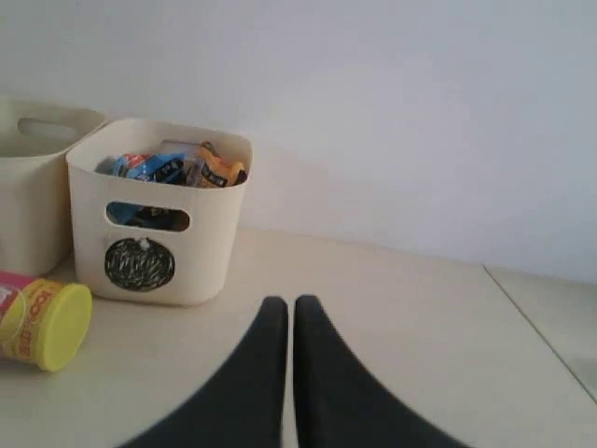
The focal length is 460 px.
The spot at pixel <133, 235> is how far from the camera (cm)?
44.5 centimeters
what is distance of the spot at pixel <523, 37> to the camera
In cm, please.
59.6 centimeters
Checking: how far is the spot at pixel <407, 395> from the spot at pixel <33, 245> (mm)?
395 millimeters
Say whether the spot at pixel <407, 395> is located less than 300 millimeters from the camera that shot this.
No
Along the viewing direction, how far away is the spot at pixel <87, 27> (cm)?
59.6 centimeters
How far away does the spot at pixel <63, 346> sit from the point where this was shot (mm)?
381 millimeters
